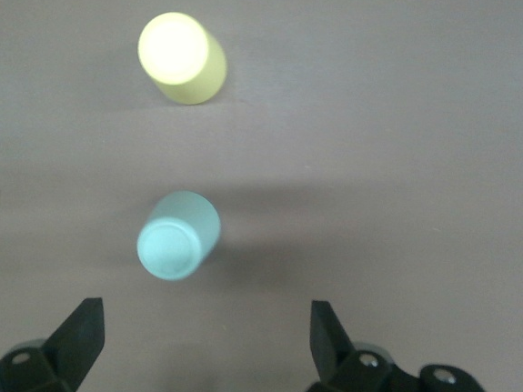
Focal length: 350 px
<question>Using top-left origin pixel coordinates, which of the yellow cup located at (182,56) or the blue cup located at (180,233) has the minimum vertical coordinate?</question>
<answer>the yellow cup</answer>
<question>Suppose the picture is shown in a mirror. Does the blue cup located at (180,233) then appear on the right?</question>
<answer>yes</answer>
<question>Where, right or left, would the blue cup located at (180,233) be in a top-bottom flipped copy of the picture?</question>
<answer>left</answer>
